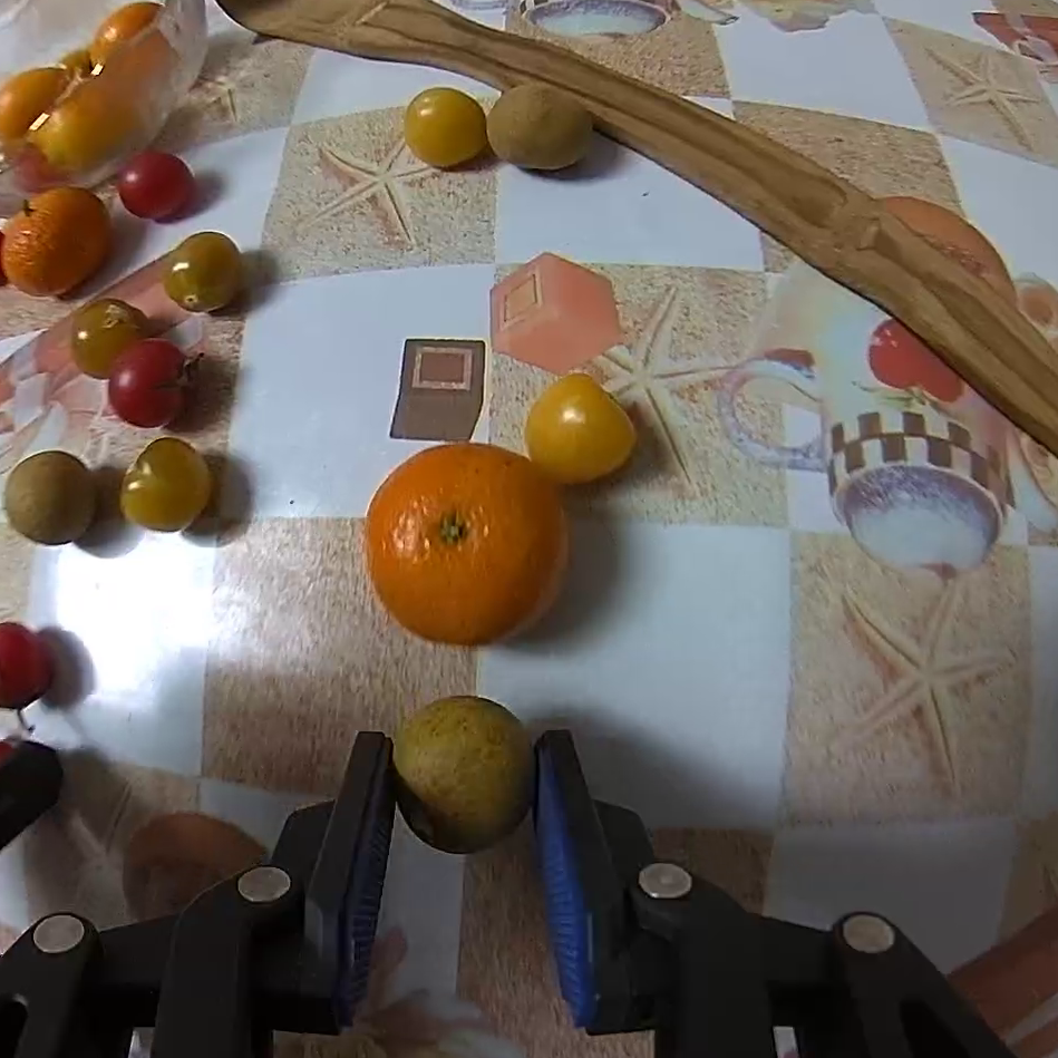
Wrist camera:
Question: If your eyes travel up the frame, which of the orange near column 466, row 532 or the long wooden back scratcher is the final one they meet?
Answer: The long wooden back scratcher.

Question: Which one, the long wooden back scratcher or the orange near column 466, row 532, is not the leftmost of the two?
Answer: The long wooden back scratcher.

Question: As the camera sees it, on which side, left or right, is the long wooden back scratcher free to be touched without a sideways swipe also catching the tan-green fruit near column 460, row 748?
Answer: Right.

